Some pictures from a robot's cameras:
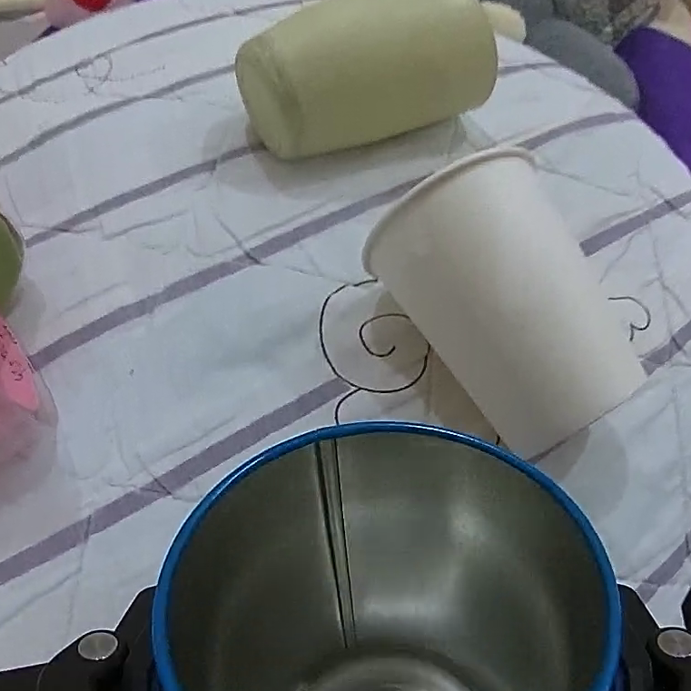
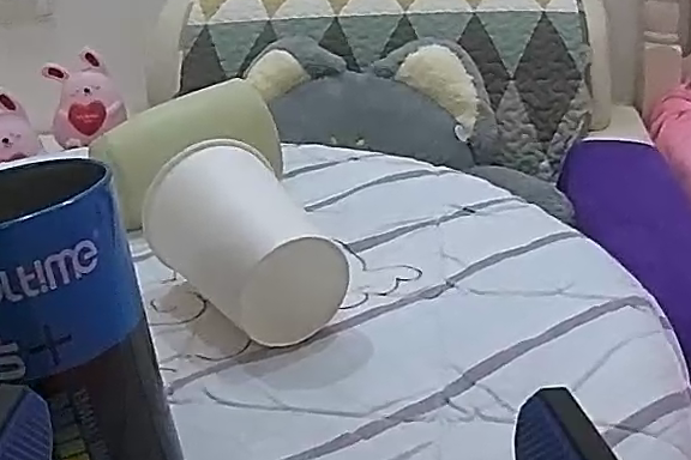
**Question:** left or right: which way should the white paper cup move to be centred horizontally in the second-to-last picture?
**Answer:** left

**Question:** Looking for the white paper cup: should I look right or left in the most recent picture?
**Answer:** left

